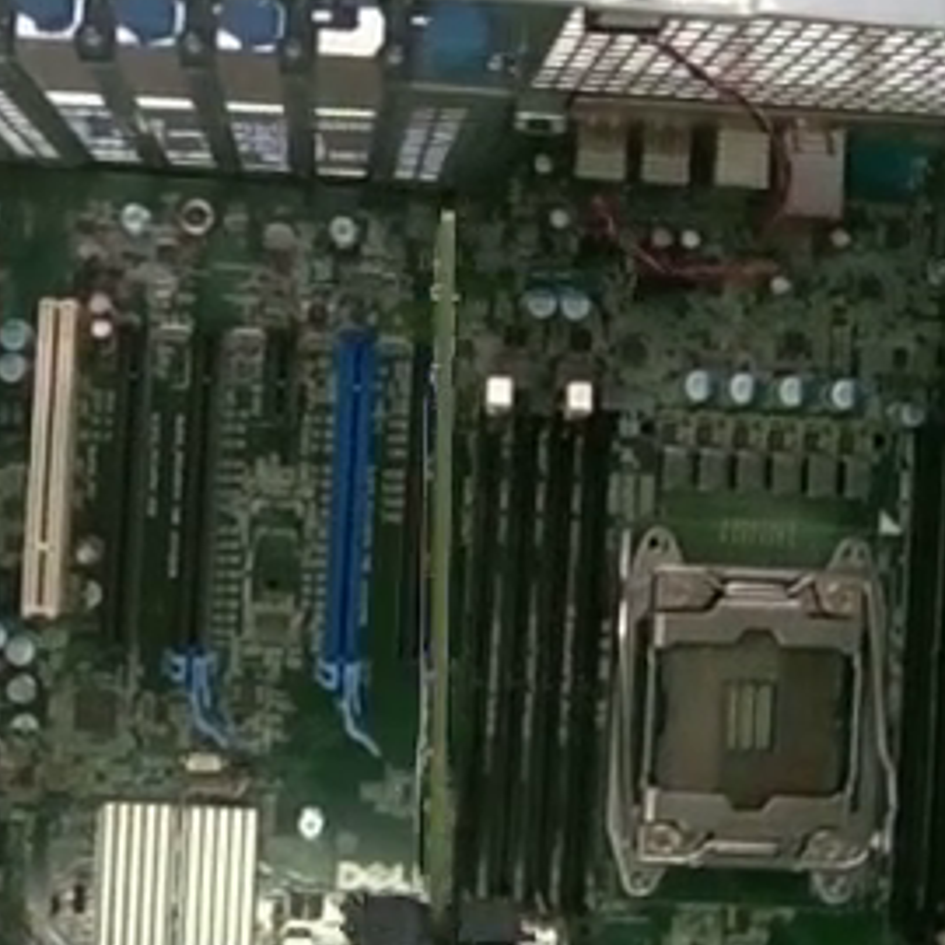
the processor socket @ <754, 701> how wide ~3.0 in
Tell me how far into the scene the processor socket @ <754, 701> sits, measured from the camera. ~15.3 in
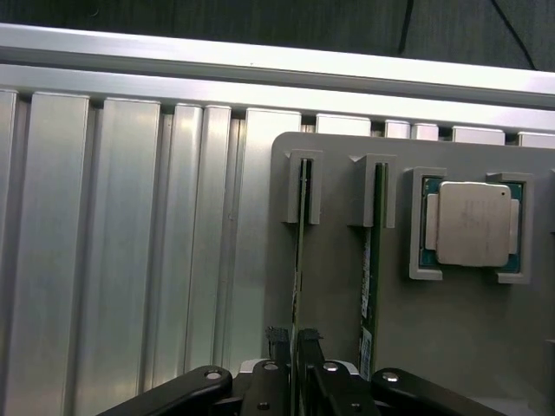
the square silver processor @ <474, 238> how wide ~1.5 in
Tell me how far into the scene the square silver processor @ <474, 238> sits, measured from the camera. ~6.8 in
